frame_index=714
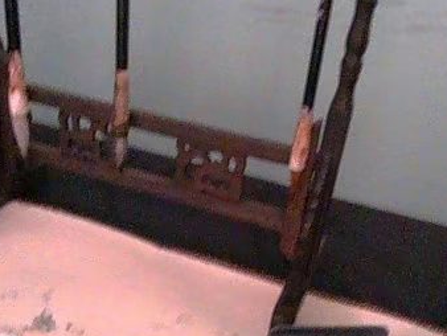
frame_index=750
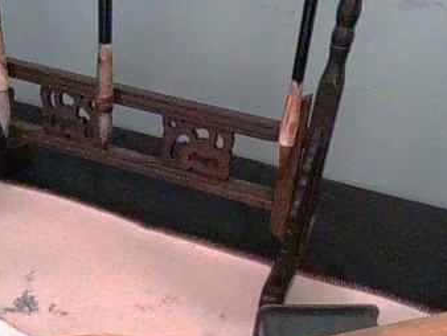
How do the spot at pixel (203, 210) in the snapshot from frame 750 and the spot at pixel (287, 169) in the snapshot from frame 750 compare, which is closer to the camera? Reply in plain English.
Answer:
The spot at pixel (287, 169) in the snapshot from frame 750 is nearer.
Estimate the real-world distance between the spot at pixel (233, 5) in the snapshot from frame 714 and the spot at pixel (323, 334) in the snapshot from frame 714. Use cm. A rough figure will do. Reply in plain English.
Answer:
That's roughly 31 cm.
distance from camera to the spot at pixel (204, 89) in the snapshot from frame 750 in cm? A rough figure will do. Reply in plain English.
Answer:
Roughly 50 cm.
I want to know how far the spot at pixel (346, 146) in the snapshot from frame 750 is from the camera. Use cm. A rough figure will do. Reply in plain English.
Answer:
The spot at pixel (346, 146) in the snapshot from frame 750 sits about 48 cm away.
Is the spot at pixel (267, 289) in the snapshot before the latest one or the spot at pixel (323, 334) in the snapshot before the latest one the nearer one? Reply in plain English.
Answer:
Closer: the spot at pixel (323, 334) in the snapshot before the latest one
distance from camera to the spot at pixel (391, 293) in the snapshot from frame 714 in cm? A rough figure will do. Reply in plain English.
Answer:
It's about 37 cm away.
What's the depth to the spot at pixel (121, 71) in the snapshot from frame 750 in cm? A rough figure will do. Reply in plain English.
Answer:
Maybe 53 cm.
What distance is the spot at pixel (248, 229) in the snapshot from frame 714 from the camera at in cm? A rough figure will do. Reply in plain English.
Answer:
The spot at pixel (248, 229) in the snapshot from frame 714 sits about 42 cm away.
